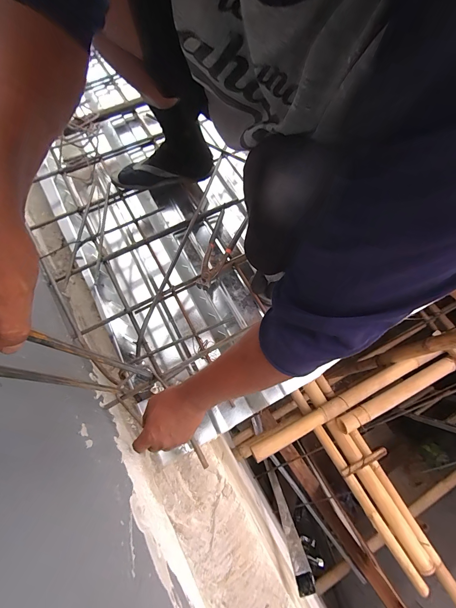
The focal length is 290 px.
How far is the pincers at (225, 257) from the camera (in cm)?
64.3
